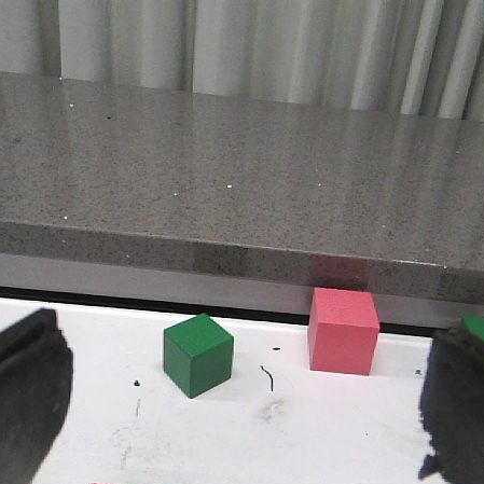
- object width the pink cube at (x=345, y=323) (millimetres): 67
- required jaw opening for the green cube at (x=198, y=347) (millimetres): 72
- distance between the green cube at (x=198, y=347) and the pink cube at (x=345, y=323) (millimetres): 140
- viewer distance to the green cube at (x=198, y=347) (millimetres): 470
